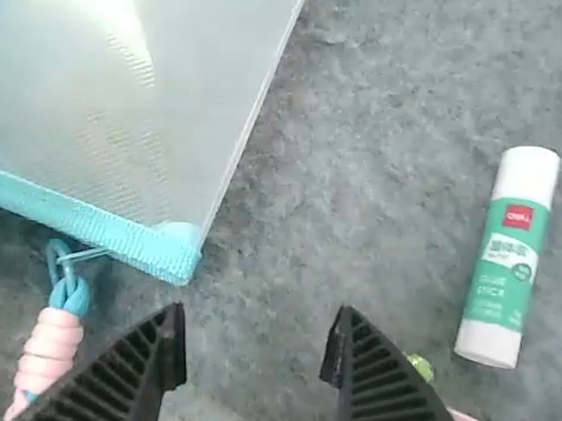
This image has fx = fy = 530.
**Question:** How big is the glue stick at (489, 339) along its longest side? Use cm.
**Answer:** 8 cm

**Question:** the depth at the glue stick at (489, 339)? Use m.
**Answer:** 0.18 m

